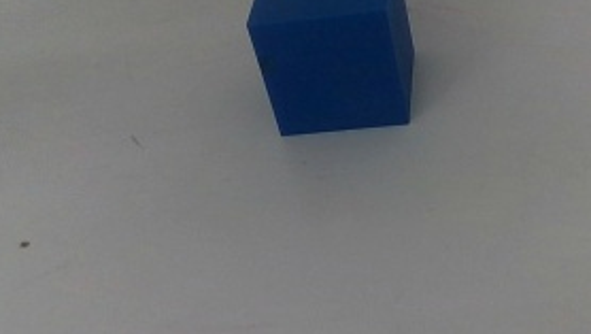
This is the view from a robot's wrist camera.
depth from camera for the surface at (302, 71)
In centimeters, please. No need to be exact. It's roughly 35 cm from the lens.
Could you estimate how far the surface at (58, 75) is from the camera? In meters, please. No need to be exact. 0.44 m, roughly.
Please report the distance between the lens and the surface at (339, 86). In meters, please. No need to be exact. Somewhere near 0.35 m.
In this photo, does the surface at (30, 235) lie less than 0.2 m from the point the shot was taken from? No
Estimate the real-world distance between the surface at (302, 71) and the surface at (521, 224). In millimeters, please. It comes to 98 mm.
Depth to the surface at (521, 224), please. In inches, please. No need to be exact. It's roughly 12 in from the lens.
